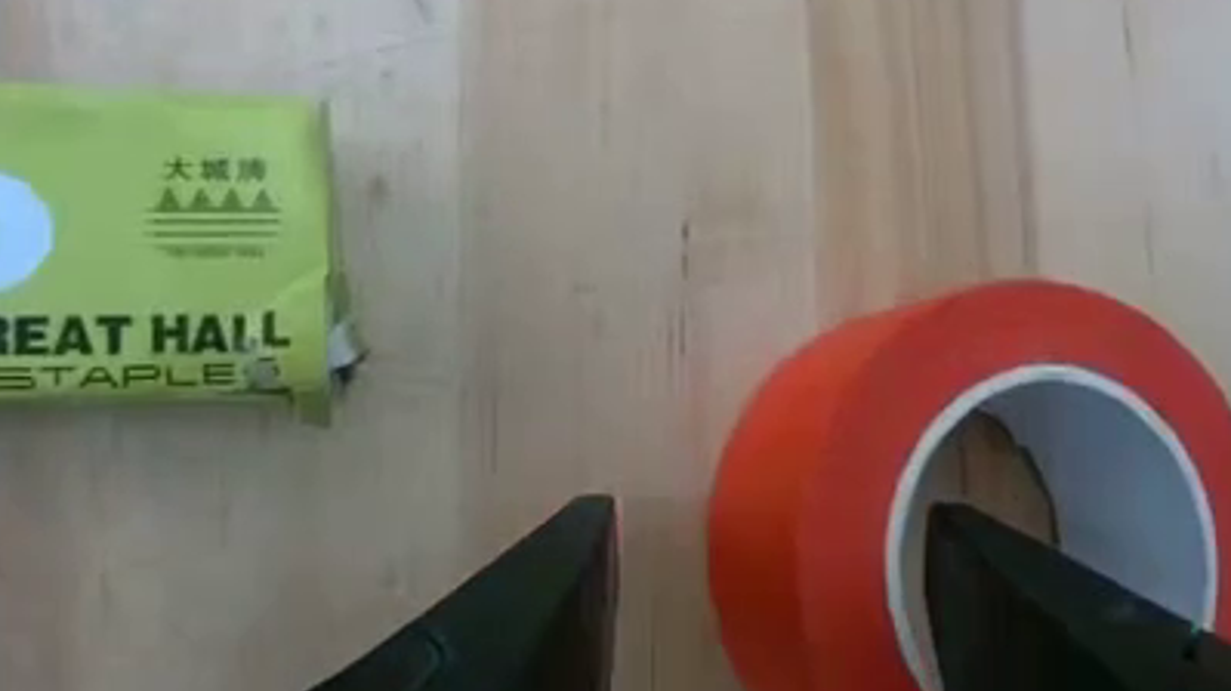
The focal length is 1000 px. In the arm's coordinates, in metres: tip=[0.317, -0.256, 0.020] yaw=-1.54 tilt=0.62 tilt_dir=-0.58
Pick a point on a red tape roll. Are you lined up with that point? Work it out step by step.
Red tape roll: at (831, 547)
Spot straight below the gripper: (773, 542)
Error right in the picture ≈ -0.004 m
Error up in the picture ≈ 0.000 m
Picture right, in the arm's axes = (cos(yaw), sin(yaw)) = (cos(-1.54), sin(-1.54)) = (0.031, -1.000)
Picture up, in the arm's axes = (-sin(yaw), cos(yaw)) = (1.000, 0.031)
Move = error right × picture right + error up × picture up = -0.004 × (0.031, -1.000) + 0.000 × (1.000, 0.031) = (0.000, 0.004) m
Goal = tip + move = (0.317, -0.256) + (0.000, 0.004) = (0.317, -0.252) m
Length of the move = √(0.000² + 0.004²) = 0.004 m
Lined up (within 0.02 m)? 0.004 < 0.02, so yes
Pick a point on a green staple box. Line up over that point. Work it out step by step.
Green staple box: at (7, 239)
Spot straight below the gripper: (773, 542)
Error right in the picture ≈ -0.071 m
Error up in the picture ≈ 0.024 m
Picture right, in the arm's axes = (cos(yaw), sin(yaw)) = (cos(-1.54), sin(-1.54)) = (0.031, -1.000)
Picture up, in the arm's axes = (-sin(yaw), cos(yaw)) = (1.000, 0.031)
Move = error right × picture right + error up × picture up = -0.071 × (0.031, -1.000) + 0.024 × (1.000, 0.031) = (0.022, 0.072) m
Goal = tip + move = (0.317, -0.256) + (0.022, 0.072) = (0.339, -0.184) m
Length of the move = √(0.022² + 0.072²) = 0.075 m
Lined up before the move (within 0.02 m)? 0.075 ≥ 0.02, so no
